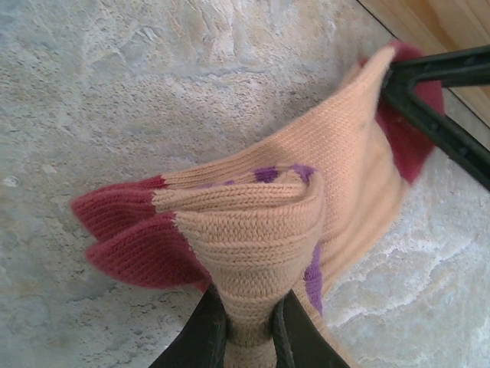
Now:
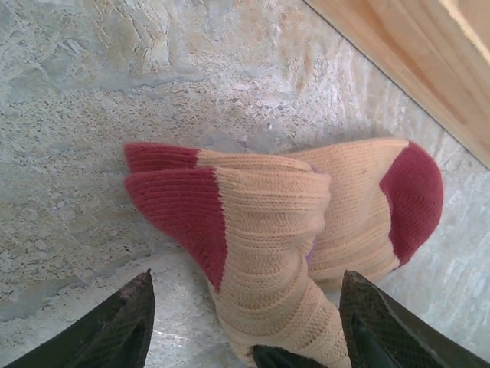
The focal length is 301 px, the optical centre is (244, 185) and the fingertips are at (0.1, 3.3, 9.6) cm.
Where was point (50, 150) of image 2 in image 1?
[123, 132]
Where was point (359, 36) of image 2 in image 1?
[410, 33]
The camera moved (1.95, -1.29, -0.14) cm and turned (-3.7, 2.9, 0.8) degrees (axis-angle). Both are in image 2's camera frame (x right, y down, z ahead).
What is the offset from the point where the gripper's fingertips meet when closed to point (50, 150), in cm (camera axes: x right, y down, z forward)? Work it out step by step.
Same point in image 1: (123, 132)
Lens distortion: small
Corrected for the turn = (123, 132) rotated by (3.7, -2.9, -0.8) degrees = (102, 112)
Shift in x = 102 − 50 = 52 px
Pixels from centre = 102 − 244 = -142 px
Depth = (focal length × move right − pixels from centre × move ahead) / shift = (301 × 1.95 − (-142) × (-0.14)) / 52 = (586.95 − 19.88) / 52 = 567.07 / 52 = 10.9 cm
Right of the camera = (x − centre x) × depth / focal length = (50 − 244) × 10.9 / 301 = -7.0 cm
Down from the camera = (y − centre y) × depth / focal length = (150 − 185) × 10.9 / 301 = -1.3 cm
Offset = (right, down, depth) − fingertips = (-7.0, -1.3, 10.9) − (0.1, 3.3, 9.6) = (-7.1, -4.6, 1.3) cm
Between the fingers? no
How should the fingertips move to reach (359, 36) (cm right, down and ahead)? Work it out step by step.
Same point in image 1: (410, 33)
Lens distortion: small
Corrected for the turn = (410, 33) rotated by (3.7, -2.9, -0.8) degrees = (394, 10)
Shift in x = 394 − 359 = 35 px
Pixels from centre = 394 − 244 = 150 px
Depth = (focal length × move right − pixels from centre × move ahead) / shift = (301 × 1.95 − 150 × (-0.14)) / 35 = (586.95 − (-21)) / 35 = 607.95 / 35 = 17.4 cm
Right of the camera = (x − centre x) × depth / focal length = (359 − 244) × 17.4 / 301 = 6.6 cm
Down from the camera = (y − centre y) × depth / focal length = (36 − 185) × 17.4 / 301 = -8.6 cm
Offset = (right, down, depth) − fingertips = (6.6, -8.6, 17.4) − (0.1, 3.3, 9.6) = (6.5, -11.9, 7.8) cm
Between the fingers? no
